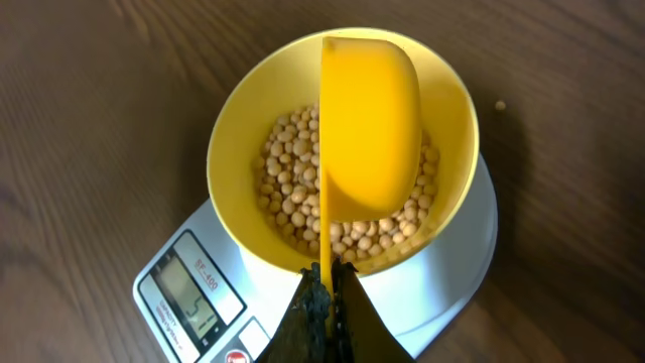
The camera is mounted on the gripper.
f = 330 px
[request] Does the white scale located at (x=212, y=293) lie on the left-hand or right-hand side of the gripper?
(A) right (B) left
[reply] (B)
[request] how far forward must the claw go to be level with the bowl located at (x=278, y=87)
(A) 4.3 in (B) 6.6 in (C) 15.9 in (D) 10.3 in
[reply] (A)
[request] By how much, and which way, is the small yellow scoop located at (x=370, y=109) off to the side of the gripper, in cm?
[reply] right: 1.4 cm
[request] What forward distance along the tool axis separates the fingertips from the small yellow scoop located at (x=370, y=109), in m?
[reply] 0.016 m
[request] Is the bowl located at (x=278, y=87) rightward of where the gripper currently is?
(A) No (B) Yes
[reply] (A)
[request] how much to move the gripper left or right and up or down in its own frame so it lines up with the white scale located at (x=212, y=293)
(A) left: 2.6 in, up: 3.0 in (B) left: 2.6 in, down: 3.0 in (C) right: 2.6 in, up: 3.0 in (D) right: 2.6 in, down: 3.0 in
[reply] (B)
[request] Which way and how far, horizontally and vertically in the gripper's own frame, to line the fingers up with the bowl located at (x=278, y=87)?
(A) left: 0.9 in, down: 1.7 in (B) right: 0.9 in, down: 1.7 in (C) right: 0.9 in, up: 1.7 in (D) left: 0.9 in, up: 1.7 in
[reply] (D)
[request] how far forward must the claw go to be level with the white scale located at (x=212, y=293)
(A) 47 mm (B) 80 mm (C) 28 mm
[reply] (B)
